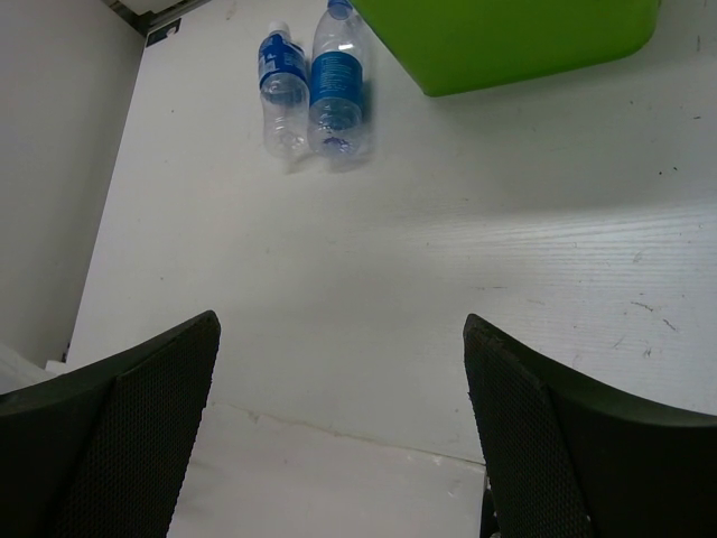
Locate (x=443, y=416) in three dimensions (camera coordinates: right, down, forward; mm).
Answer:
(78, 129, 403)

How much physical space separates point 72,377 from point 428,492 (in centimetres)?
36.9

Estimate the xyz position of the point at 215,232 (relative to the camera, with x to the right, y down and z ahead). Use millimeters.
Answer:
(-208, -63, 638)

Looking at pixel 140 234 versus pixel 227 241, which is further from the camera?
pixel 140 234

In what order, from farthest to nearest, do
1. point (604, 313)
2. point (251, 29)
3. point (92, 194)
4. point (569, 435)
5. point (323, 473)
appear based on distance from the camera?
point (92, 194)
point (251, 29)
point (323, 473)
point (604, 313)
point (569, 435)

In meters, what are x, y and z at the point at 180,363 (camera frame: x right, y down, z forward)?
(-0.048, 0.024, 0.118)

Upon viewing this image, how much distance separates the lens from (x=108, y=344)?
0.72 meters

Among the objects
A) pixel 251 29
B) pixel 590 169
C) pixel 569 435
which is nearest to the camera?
pixel 569 435

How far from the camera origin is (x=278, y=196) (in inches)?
23.10

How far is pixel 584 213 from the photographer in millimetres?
380

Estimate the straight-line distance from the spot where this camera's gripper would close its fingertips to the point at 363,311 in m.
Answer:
0.33

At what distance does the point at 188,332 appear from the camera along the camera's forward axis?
12.4cm

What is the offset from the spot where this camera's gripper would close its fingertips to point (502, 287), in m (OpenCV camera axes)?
(0.138, -0.006, 0.253)

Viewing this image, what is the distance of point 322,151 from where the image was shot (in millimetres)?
530

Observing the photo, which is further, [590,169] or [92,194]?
[92,194]

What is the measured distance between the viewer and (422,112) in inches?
19.52

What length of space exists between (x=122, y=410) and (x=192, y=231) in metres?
0.62

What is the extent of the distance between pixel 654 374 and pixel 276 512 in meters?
0.39

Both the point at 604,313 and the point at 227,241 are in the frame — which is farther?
the point at 227,241

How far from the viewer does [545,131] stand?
16.37 inches

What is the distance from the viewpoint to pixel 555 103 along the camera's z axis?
417 mm

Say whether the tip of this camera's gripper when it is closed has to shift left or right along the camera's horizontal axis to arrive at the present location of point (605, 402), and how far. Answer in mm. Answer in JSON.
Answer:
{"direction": "right", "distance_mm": 49}

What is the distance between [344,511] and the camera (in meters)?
0.43

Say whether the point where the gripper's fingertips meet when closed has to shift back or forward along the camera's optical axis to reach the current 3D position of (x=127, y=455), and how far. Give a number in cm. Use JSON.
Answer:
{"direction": "back", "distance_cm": 5.9}

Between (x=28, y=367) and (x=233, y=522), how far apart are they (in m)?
0.28

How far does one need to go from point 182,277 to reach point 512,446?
0.63 m

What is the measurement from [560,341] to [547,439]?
314 mm
